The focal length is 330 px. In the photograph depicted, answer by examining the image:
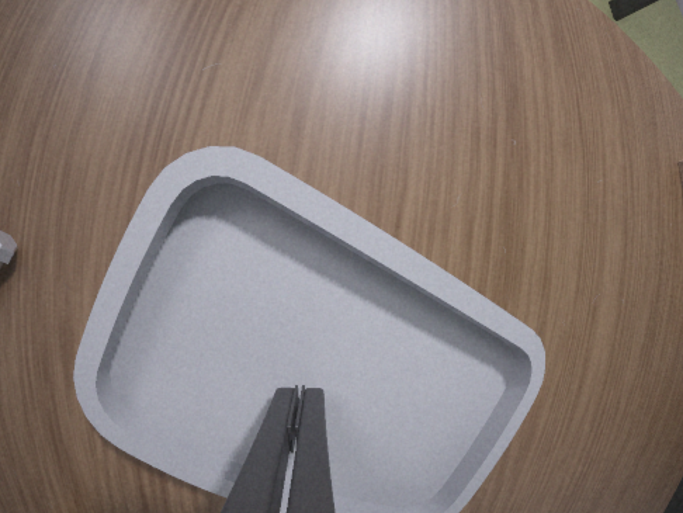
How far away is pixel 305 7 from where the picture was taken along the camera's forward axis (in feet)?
0.290

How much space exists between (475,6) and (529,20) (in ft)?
0.110

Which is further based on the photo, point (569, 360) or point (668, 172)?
point (668, 172)

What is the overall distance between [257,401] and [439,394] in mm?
58

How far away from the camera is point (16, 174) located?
0.068 m

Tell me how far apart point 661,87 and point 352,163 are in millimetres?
273

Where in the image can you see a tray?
(300,315)

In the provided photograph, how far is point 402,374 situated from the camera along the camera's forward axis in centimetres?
9.7

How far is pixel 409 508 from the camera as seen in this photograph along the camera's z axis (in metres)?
0.101

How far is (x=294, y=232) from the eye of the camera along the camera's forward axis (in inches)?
3.46

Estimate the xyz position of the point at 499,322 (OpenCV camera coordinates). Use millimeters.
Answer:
(49, 20, 93)

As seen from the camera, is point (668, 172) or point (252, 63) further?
point (668, 172)

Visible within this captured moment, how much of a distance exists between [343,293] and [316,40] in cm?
7.9

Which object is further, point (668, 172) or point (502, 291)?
point (668, 172)

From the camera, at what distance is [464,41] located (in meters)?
0.102

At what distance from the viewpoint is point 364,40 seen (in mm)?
93

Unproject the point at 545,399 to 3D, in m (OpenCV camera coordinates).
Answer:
(0.090, 0.063, 0.118)

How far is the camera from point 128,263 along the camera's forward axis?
0.225 feet
